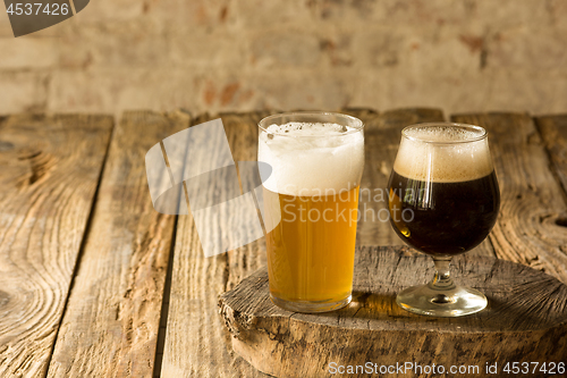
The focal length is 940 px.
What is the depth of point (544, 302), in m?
0.72
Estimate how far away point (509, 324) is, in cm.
69.4
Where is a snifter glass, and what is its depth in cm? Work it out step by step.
Pixel: (442, 209)
Opposite edges: (442, 316), (445, 123)
Apparent size = √((445 − 442)² + (316 − 123)²) = 193 px
Physical size ≈ 14.8 cm
Depth = focal length × physical size / apparent size = 940 × 14.8 / 193 = 72.1 cm
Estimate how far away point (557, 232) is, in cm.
93.9
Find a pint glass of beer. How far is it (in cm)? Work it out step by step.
Pixel: (312, 206)
Opposite edges: (310, 310), (312, 112)
Apparent size = √((312 − 310)² + (310 − 112)²) = 198 px
Physical size ≈ 15.0 cm
Depth = focal length × physical size / apparent size = 940 × 15.0 / 198 = 71.2 cm
